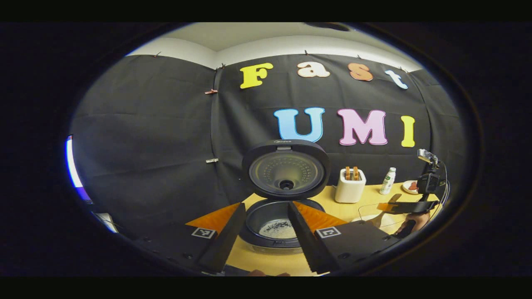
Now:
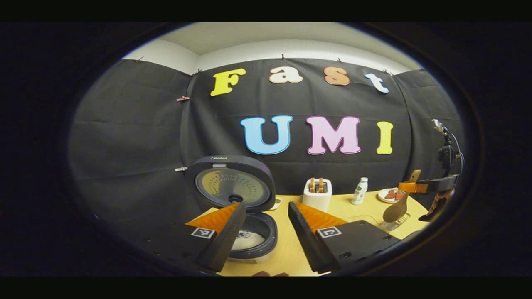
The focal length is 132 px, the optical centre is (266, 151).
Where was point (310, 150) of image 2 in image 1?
[342, 141]
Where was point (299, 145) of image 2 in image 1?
[331, 136]
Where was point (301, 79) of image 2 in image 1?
[328, 73]
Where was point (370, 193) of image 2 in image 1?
[395, 184]
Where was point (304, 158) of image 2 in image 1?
[336, 149]
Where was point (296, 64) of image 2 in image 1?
[321, 60]
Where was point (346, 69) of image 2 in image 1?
[367, 66]
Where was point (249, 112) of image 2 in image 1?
[282, 104]
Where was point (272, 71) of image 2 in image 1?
[299, 66]
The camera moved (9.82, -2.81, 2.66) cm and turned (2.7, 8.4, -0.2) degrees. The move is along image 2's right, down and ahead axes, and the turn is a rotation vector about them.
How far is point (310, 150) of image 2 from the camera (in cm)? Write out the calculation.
Match in image 1: (342, 141)
Lens distortion: too large to triangulate
Depth ≈ 80.2 cm
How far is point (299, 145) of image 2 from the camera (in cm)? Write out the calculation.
Match in image 1: (331, 136)
Lens distortion: too large to triangulate
Depth ≈ 81.3 cm
